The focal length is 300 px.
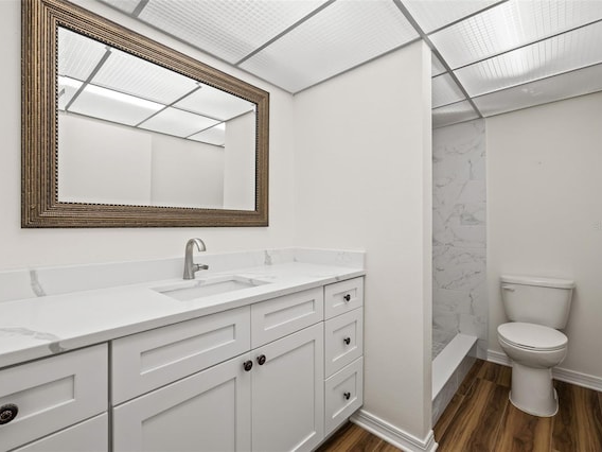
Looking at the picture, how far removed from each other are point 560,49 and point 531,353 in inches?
67.3

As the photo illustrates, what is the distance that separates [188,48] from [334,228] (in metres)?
1.30

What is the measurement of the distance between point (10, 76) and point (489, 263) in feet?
10.3

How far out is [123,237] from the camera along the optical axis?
137cm

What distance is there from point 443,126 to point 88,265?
2.91 metres

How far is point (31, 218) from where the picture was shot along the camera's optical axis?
1.11 metres

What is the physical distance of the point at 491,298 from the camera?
257cm

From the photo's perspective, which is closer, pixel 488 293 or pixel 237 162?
pixel 237 162

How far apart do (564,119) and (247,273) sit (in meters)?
2.52

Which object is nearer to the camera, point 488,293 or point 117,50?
point 117,50

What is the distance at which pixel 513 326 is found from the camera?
2163 mm

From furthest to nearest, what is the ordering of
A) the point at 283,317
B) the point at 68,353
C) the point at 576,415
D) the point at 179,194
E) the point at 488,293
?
the point at 488,293 > the point at 576,415 > the point at 179,194 > the point at 283,317 > the point at 68,353

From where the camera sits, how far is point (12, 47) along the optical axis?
42.4 inches

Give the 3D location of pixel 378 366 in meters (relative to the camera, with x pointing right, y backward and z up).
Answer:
(0.44, -1.72, -0.79)

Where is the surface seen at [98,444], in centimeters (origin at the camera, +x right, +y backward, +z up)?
(-53, -78, -57)

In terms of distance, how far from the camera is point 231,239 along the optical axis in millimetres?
1808

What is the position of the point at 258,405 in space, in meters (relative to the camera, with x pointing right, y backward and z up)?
(-0.17, -1.19, -0.71)

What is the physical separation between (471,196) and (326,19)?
6.44 feet

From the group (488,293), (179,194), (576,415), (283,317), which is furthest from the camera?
(488,293)

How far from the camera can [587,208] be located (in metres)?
2.17

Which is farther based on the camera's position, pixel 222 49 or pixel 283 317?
pixel 222 49

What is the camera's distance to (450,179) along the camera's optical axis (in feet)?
9.09

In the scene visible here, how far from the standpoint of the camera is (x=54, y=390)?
0.72m
